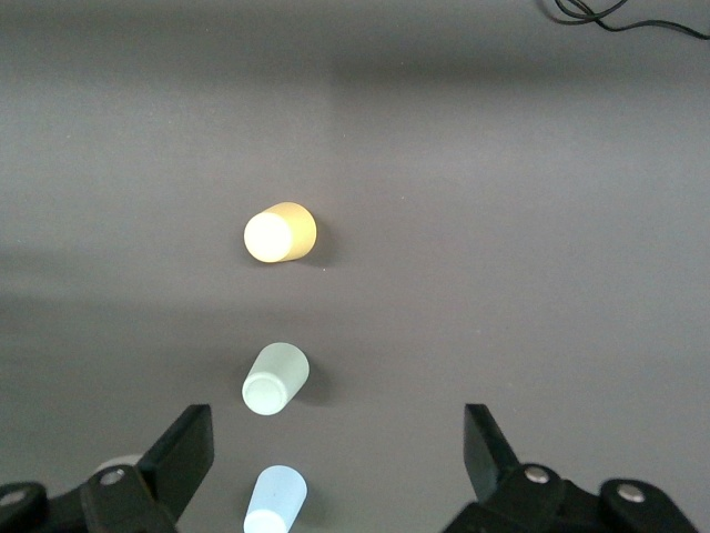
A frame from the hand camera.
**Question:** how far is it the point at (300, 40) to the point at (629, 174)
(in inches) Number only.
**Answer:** 17.4

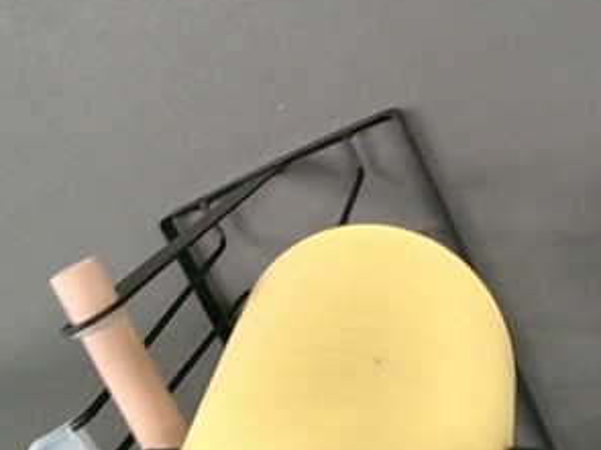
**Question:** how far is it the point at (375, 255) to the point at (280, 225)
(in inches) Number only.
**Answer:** 8.4

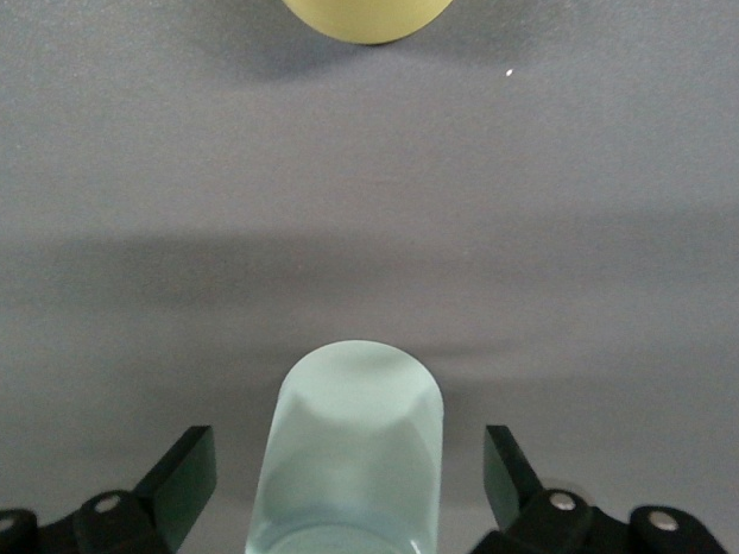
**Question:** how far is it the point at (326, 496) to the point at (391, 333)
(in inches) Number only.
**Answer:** 3.3

